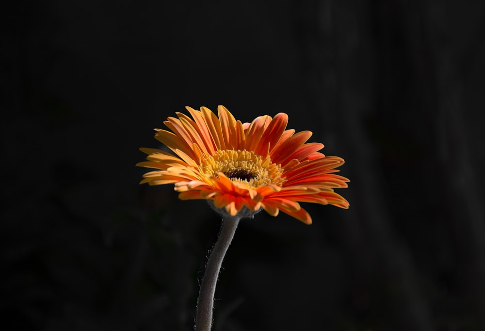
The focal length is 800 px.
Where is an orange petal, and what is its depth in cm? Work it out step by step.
Location: (202, 130)
Opposite edges: (189, 107), (214, 153)
Span in pixels = sqrt((214 - 189)**2 + (153 - 107)**2) = 52 px
True span ~ 2.3 cm
Depth = focal length * true span / span in pixels = 800 * 2.3 / 52 = 35.4 cm
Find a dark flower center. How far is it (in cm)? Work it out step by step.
Location: (240, 174)
Opposite edges: (224, 172), (257, 176)
Span in pixels = sqrt((257 - 224)**2 + (176 - 172)**2) = 33 px
True span ~ 1.5 cm
Depth = focal length * true span / span in pixels = 800 * 1.5 / 33 = 36.4 cm
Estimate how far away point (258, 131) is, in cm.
36.4
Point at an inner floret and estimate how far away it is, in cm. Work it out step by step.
Location: (243, 168)
Opposite edges: (203, 160), (282, 174)
Span in pixels = sqrt((282 - 203)**2 + (174 - 160)**2) = 80 px
True span ~ 3.7 cm
Depth = focal length * true span / span in pixels = 800 * 3.7 / 80 = 37.0 cm
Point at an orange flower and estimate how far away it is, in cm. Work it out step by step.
Location: (244, 164)
Opposite edges: (142, 148), (346, 183)
Span in pixels = sqrt((346 - 142)**2 + (183 - 148)**2) = 207 px
True span ~ 9.1 cm
Depth = focal length * true span / span in pixels = 800 * 9.1 / 207 = 35.2 cm
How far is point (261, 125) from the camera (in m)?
0.365
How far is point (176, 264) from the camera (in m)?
0.469
